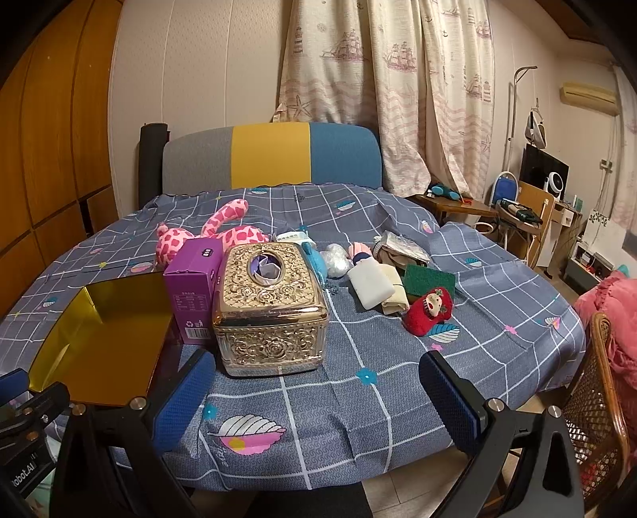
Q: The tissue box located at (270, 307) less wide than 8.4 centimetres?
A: nope
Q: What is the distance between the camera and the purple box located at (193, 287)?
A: about 26.6 centimetres
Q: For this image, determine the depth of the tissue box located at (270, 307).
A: about 23.2 centimetres
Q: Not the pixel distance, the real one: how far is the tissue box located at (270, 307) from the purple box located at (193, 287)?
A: about 10.9 centimetres
